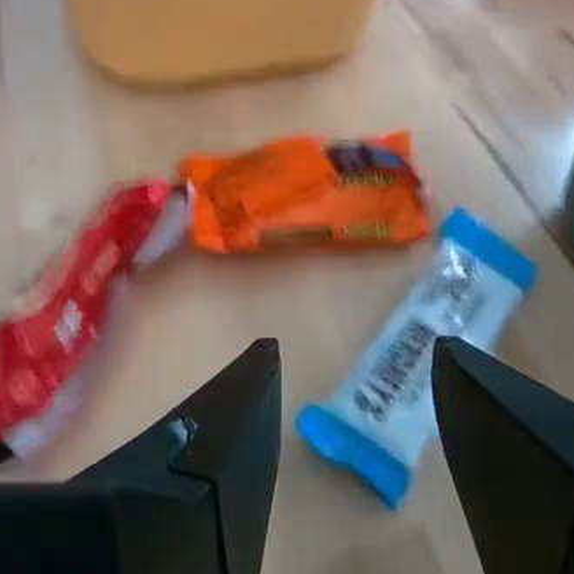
the orange bar near [307, 195] length estimate (centimeters):
7.4
nearer item, the orange bar near [307, 195] vs the blue bar near [413, 375]:
blue bar
